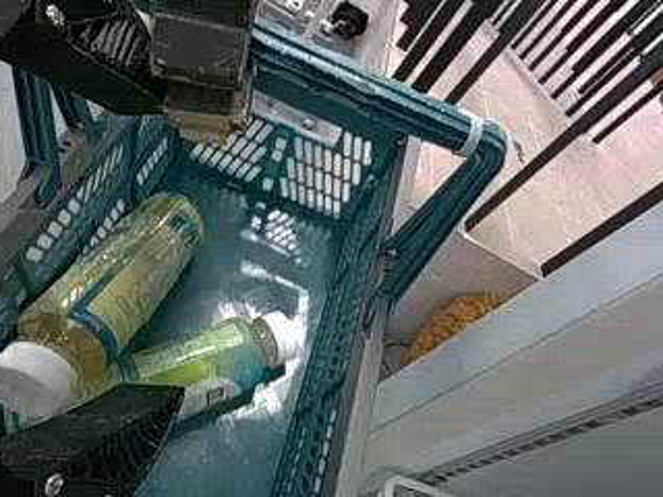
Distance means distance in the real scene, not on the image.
| pixel <423, 179> ↔ pixel <523, 322> distance | 1.058 m |
| pixel <523, 322> depth value | 0.260 m |
| pixel <554, 79> or pixel <371, 466> farther away | Pixel <554, 79> |
| pixel <483, 125> camera depth | 0.181 m |
| pixel <423, 179> depth | 1.279 m |
| distance camera to pixel <537, 396> | 0.280 m |
